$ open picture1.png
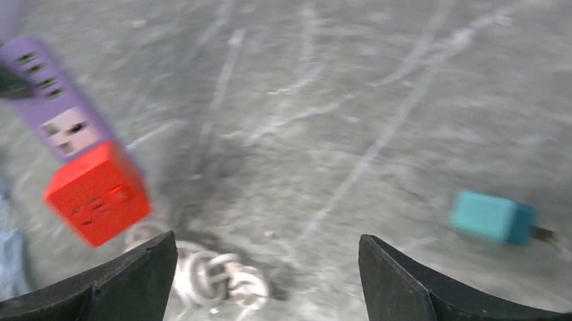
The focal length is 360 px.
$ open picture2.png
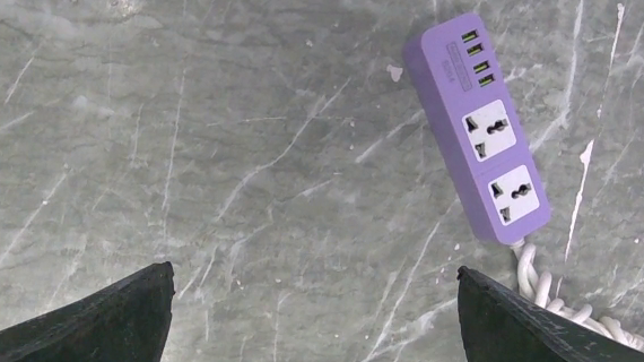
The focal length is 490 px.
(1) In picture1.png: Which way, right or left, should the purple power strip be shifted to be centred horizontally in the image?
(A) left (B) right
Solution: B
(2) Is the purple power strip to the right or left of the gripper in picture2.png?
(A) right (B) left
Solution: A
